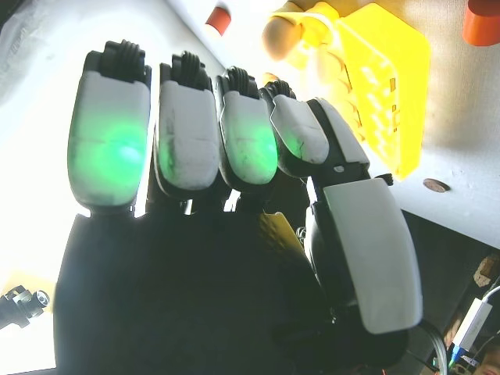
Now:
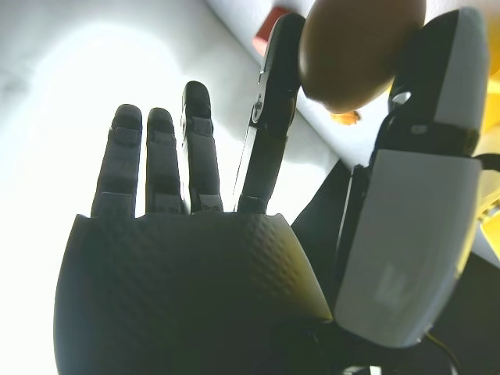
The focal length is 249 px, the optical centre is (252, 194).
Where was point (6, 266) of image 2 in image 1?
[37, 179]
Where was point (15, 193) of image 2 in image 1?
[52, 124]
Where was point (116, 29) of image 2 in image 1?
[129, 25]
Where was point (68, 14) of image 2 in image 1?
[100, 13]
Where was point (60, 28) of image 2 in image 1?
[94, 21]
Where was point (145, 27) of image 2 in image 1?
[147, 26]
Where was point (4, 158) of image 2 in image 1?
[49, 98]
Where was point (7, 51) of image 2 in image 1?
[61, 31]
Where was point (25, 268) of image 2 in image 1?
[50, 184]
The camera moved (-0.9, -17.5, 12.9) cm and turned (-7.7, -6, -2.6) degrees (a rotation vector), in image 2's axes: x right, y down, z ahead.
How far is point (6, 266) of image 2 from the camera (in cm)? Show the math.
Match in image 1: (37, 179)
Lens distortion: too large to triangulate
Estimated depth ≈ 27.6 cm
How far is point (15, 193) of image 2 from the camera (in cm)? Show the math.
Match in image 1: (52, 124)
Lens distortion: too large to triangulate
Estimated depth ≈ 25.9 cm
